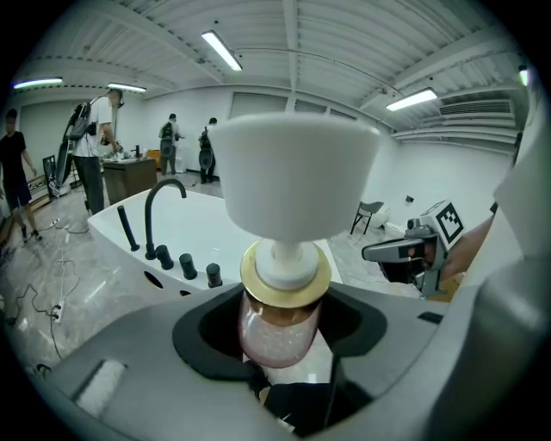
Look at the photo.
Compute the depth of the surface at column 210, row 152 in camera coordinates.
Roughly 2.652 metres

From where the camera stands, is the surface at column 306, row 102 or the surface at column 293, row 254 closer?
The surface at column 293, row 254

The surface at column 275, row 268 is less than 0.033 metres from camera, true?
No

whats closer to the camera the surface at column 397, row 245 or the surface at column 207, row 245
The surface at column 397, row 245

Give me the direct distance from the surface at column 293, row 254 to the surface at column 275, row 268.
Roughly 0.014 metres

